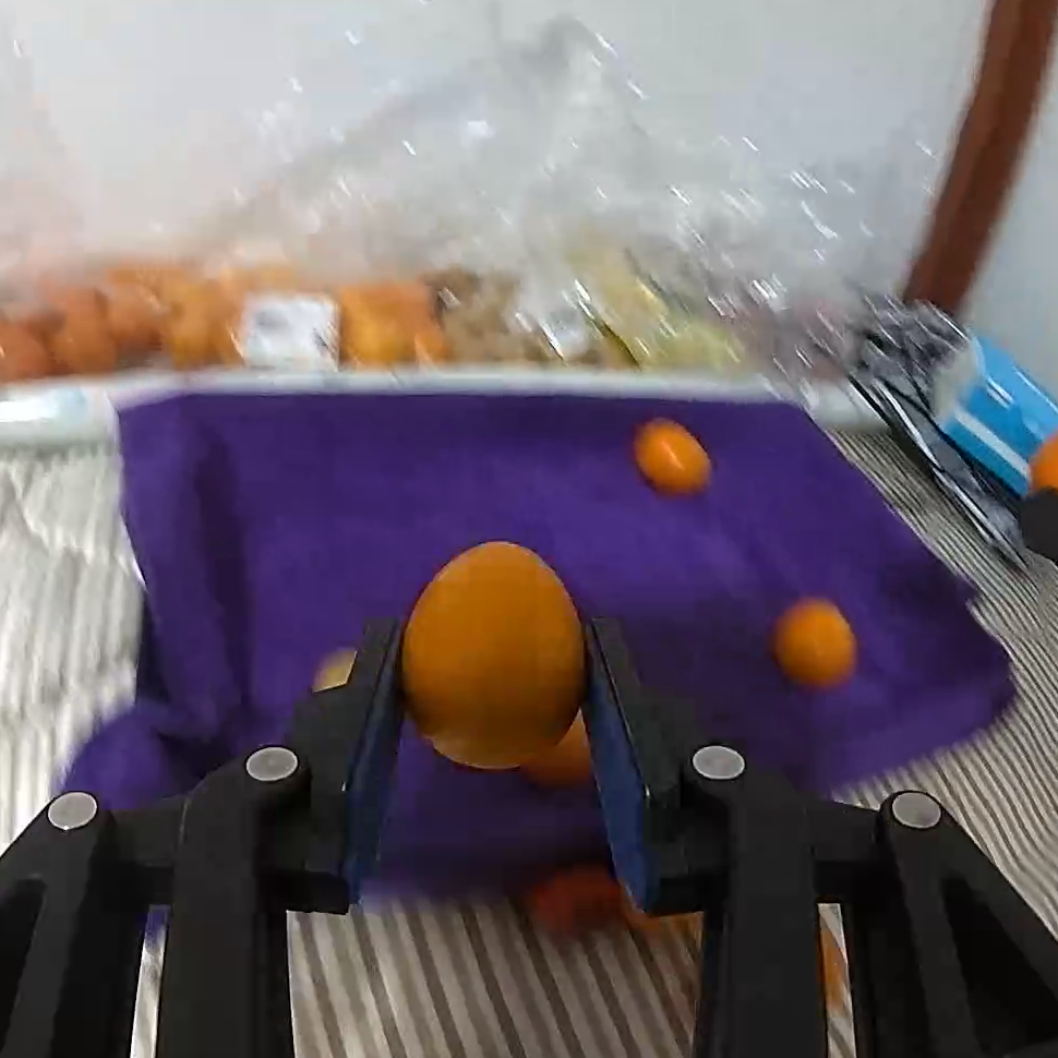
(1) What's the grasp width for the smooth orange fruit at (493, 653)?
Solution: 3.0cm
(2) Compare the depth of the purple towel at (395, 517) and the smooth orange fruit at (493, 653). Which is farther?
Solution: the purple towel
